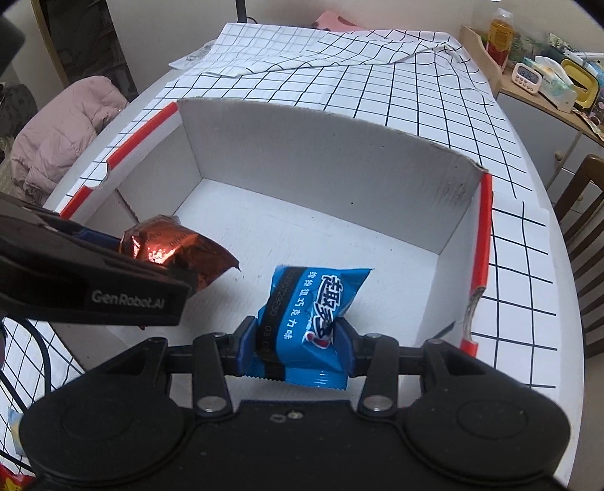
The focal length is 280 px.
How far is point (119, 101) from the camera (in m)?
0.773
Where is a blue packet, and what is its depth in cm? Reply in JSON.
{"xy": [294, 348], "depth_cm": 12.5}
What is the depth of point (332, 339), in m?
0.134
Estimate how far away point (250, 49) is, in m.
0.556
